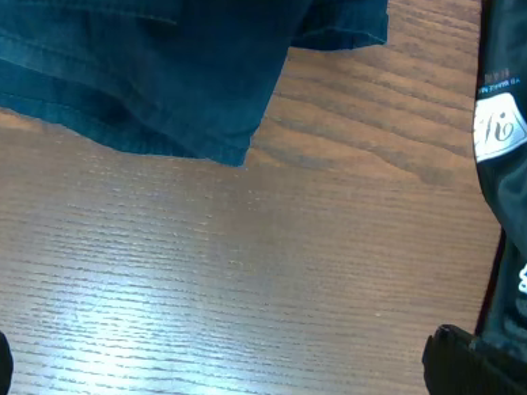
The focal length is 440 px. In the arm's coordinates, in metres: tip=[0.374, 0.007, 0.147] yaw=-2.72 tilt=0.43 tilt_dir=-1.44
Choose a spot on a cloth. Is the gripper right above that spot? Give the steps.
Cloth: at (121, 42)
Spot straight below the gripper: (181, 241)
Error right in the picture ≈ -0.031 m
Error up in the picture ≈ 0.100 m
Picture right, in the arm's axes = (cos(yaw), sin(yaw)) = (cos(-2.72), sin(-2.72)) = (-0.912, -0.409)
Picture up, in the arm's axes = (-sin(yaw), cos(yaw)) = (0.409, -0.912)
Move = error right × picture right + error up × picture up = -0.031 × (-0.912, -0.409) + 0.100 × (0.409, -0.912) = (0.069, -0.079) m
Goal = tip + move = (0.374, 0.007) + (0.069, -0.079) = (0.443, -0.072) m
Distance to move = √(0.069² + (-0.079)²) = 0.105 m
Lined up (within 0.02 m)? 0.105 ≥ 0.02, so no
